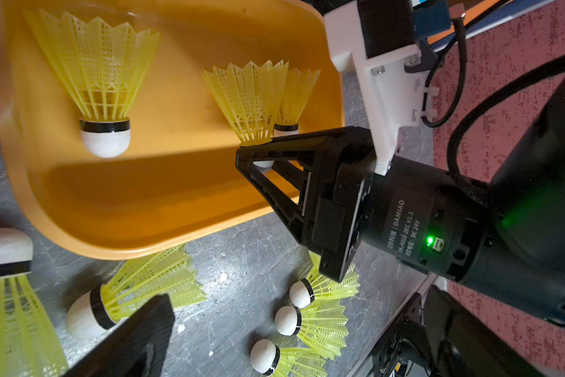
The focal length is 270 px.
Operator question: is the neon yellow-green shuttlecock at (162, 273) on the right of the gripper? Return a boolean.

false

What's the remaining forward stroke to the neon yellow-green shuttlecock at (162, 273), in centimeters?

5.9 centimeters more.

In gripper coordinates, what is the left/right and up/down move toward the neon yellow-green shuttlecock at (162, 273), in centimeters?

Shift 8.8 centimeters to the left and 5.2 centimeters down.

